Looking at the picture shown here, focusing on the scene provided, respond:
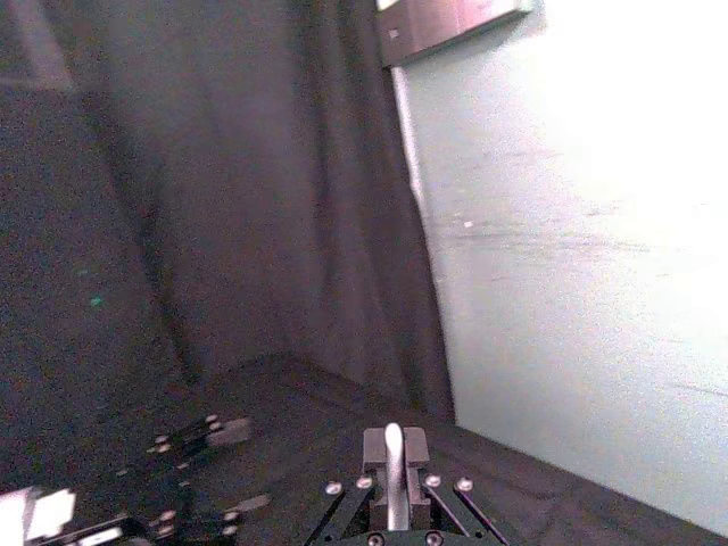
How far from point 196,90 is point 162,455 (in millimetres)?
583

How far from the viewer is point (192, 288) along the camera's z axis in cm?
77.5

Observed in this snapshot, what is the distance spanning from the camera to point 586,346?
708 mm

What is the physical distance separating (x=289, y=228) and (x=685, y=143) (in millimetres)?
608

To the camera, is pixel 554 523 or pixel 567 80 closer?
pixel 554 523

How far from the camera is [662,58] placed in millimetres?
527

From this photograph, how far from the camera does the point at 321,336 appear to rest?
897 mm

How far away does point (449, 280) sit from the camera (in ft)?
2.91

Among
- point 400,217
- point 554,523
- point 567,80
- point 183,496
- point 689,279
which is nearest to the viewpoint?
point 183,496

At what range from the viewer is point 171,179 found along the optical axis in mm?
724

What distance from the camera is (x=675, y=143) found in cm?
54.2

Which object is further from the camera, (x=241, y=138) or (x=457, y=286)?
(x=457, y=286)

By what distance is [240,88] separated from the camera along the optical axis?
75.0cm

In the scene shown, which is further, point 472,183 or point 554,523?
point 472,183

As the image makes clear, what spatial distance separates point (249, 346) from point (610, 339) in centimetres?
61.5

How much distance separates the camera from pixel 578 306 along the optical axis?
2.290ft

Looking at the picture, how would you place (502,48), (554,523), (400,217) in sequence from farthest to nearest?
(400,217) → (502,48) → (554,523)

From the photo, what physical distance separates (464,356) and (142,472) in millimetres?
688

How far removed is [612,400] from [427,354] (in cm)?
33.7

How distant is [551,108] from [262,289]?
56.7 centimetres

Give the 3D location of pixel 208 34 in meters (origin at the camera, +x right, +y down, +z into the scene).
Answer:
(-0.249, -0.384, 0.714)

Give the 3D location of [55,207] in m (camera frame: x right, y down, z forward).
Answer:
(-0.446, -0.095, 0.642)

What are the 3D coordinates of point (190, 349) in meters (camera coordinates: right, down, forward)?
(-0.307, 0.136, 0.792)
